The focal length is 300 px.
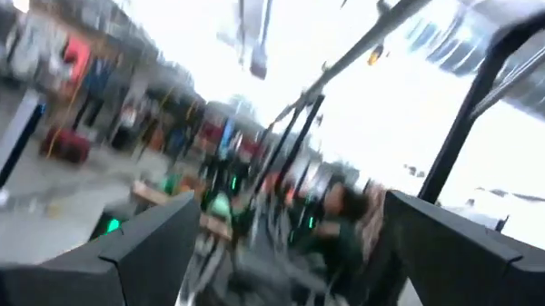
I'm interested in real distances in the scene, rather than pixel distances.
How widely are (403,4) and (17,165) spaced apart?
12.832 ft

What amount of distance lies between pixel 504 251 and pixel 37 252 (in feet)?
8.812

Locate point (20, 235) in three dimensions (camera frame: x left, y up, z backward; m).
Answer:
(1.858, -0.610, -2.120)

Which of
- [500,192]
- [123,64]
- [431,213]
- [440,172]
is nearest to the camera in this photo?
[431,213]

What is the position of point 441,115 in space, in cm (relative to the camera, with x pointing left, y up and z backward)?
(-215.7, 47.4, -375.4)

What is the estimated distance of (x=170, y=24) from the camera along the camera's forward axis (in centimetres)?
390.0

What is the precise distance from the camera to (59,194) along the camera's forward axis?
2.966 m

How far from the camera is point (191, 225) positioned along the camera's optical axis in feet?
0.315

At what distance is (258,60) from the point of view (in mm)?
3774

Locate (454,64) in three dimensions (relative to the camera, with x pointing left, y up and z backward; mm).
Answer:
(-1534, 750, -2480)

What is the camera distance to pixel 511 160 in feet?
10.267

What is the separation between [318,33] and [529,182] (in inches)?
107.35

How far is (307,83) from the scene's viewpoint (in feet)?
11.496

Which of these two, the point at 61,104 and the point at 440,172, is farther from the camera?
the point at 61,104

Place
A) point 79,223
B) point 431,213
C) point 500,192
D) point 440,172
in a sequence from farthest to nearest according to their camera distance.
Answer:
1. point 500,192
2. point 79,223
3. point 440,172
4. point 431,213

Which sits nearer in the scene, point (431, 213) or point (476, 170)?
point (431, 213)

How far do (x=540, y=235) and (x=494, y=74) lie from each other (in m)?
3.503

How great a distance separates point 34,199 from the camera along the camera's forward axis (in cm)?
265.5

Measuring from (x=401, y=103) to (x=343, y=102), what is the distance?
2.405ft

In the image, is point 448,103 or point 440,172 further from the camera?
point 448,103

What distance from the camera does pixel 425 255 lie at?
0.084 metres

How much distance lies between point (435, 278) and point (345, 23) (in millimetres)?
2666

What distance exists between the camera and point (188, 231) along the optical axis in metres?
0.093
